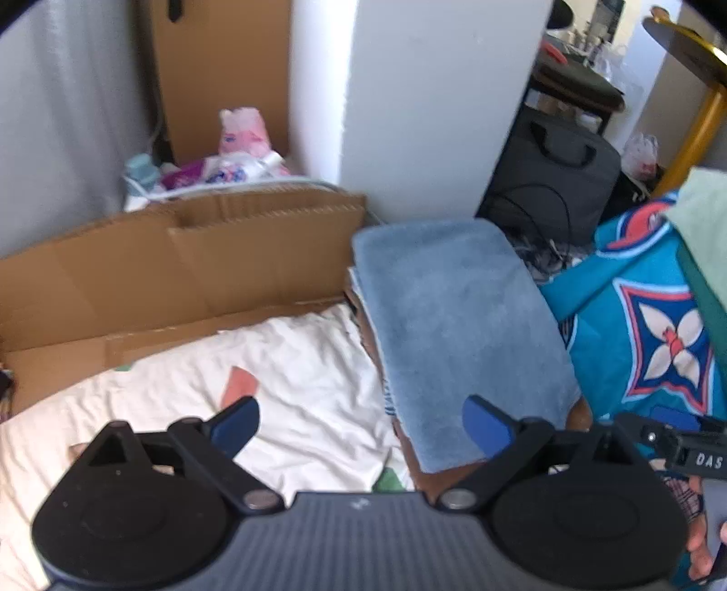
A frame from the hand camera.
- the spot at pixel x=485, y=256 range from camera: 0.40m
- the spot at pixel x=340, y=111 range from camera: 0.33m
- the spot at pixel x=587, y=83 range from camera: 0.46m
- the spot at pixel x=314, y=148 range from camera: 0.45m
